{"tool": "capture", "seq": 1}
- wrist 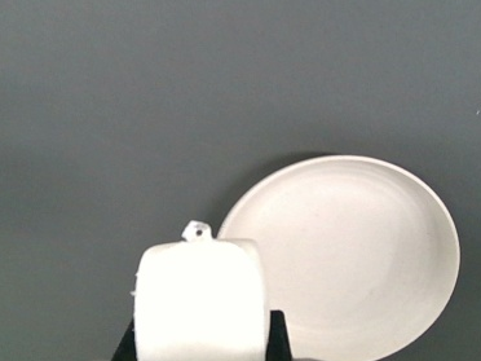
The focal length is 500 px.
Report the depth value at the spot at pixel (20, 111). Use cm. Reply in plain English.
The depth is 39 cm.
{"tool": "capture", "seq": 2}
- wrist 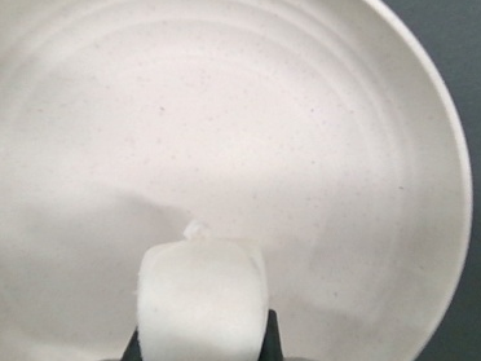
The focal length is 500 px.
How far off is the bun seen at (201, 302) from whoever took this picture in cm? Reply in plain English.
Estimated at 13 cm.
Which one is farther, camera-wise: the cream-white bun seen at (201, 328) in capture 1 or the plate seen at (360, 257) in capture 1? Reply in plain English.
The plate is further.
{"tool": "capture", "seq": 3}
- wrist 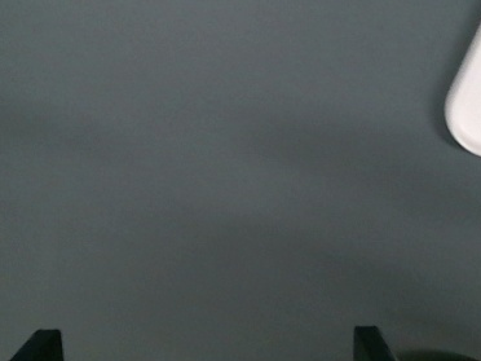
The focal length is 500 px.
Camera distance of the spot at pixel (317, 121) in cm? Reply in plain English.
The spot at pixel (317, 121) sits about 39 cm away.
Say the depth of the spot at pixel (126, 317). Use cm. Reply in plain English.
The spot at pixel (126, 317) sits about 47 cm away.
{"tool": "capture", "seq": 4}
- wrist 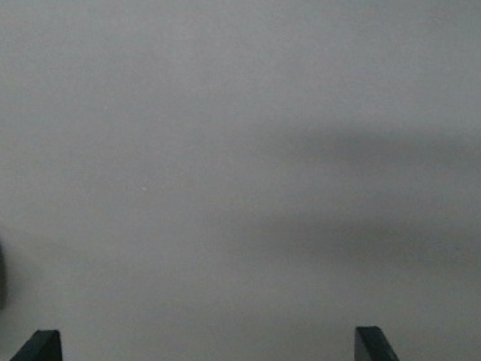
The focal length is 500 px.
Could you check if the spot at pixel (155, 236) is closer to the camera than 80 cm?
yes
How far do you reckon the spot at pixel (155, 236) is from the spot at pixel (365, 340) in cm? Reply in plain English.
~38 cm
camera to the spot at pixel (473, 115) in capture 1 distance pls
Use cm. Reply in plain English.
I'd estimate 38 cm.
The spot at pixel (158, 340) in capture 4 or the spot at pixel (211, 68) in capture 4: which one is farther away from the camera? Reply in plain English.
The spot at pixel (158, 340) in capture 4, it's more distant.
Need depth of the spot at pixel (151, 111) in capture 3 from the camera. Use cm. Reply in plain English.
Close to 40 cm.
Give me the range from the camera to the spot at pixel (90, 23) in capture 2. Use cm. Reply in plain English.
Maybe 16 cm.
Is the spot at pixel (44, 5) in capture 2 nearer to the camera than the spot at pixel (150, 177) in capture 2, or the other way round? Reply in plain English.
The spot at pixel (44, 5) in capture 2, it seems.
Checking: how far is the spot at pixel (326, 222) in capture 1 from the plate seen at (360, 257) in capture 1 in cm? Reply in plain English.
That's roughly 4 cm.
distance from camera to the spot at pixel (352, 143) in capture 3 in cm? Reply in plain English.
39 cm, roughly.
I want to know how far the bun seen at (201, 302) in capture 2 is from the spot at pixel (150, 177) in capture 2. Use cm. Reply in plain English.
Roughly 7 cm.
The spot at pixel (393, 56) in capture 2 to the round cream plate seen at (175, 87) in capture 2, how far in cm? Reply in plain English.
They're about 8 cm apart.
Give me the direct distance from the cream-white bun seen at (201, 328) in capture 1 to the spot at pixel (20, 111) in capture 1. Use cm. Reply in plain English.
Best guess: 31 cm.
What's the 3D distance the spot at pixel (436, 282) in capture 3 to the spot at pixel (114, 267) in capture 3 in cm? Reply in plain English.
My estimate is 28 cm.
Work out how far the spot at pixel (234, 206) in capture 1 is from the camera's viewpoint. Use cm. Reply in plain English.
Around 39 cm.
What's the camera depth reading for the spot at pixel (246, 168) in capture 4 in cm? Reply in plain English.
Looks like 48 cm.
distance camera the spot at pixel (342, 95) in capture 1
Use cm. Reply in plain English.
I'd say 38 cm.
